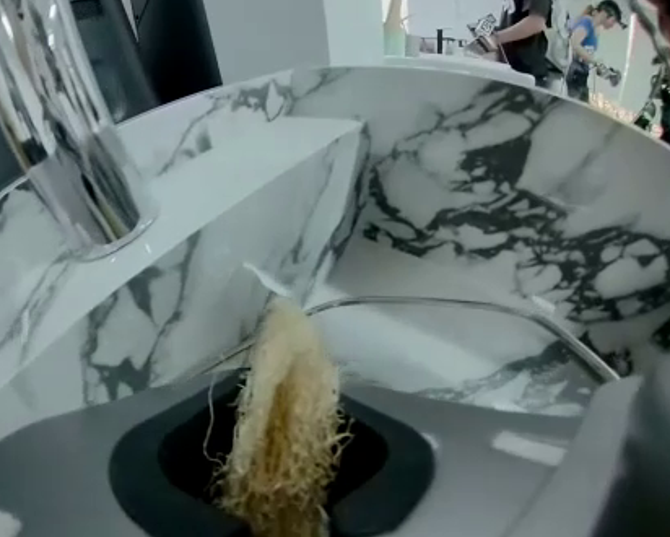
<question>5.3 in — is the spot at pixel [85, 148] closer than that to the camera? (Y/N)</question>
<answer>Y</answer>
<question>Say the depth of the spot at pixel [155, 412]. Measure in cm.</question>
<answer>6.0 cm</answer>
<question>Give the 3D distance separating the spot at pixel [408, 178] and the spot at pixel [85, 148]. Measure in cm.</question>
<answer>22.0 cm</answer>
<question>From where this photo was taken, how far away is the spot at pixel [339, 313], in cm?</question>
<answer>21.1 cm</answer>
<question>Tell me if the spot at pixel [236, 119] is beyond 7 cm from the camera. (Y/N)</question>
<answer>Y</answer>
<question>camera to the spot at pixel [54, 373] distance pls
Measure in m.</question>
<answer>0.048 m</answer>
